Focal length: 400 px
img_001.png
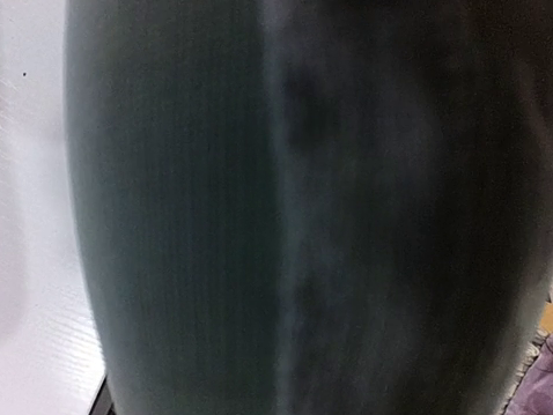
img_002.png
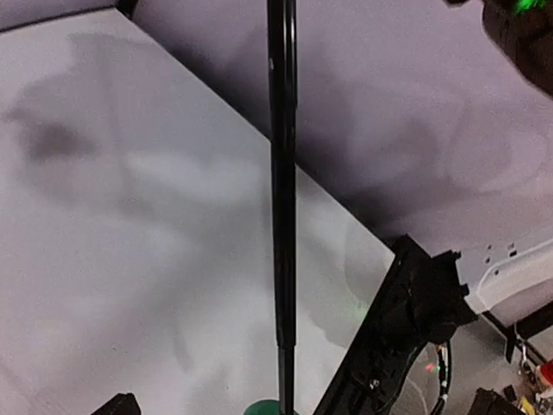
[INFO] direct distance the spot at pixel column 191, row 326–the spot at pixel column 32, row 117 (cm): 33.3
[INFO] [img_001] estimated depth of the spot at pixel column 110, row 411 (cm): 18.6
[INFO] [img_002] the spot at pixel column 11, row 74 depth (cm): 45.9
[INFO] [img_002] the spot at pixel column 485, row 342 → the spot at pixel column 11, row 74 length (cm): 85.9
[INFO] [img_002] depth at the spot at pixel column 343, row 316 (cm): 49.1
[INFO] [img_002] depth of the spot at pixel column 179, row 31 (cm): 68.3
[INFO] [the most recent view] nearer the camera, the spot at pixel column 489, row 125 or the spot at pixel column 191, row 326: spot at pixel column 191, row 326
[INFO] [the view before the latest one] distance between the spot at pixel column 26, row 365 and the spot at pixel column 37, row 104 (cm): 12.1
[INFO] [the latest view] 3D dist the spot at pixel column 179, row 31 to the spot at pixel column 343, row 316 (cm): 57.7
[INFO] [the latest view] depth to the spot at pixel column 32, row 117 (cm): 43.9
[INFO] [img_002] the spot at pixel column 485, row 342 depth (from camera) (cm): 59.1
